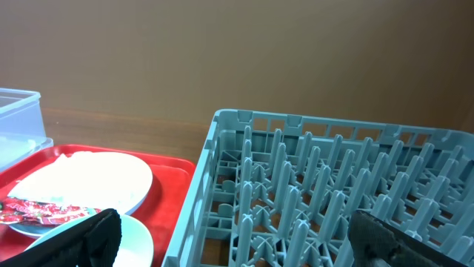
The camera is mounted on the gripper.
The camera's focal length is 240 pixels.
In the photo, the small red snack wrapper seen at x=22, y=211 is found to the left of the gripper.
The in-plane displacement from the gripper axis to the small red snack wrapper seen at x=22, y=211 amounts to 10.1 inches to the left and 5.3 inches down.
